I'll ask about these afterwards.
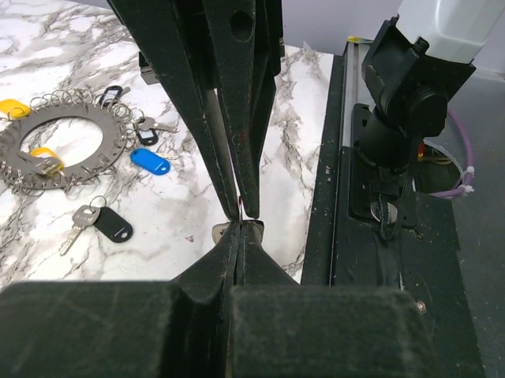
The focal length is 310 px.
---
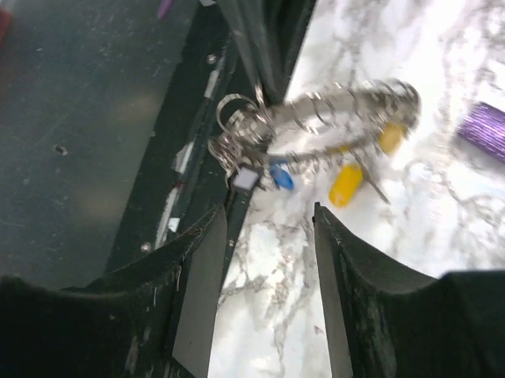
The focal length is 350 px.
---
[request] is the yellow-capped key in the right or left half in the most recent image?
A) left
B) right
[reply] B) right
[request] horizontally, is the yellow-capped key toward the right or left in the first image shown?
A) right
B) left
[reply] B) left
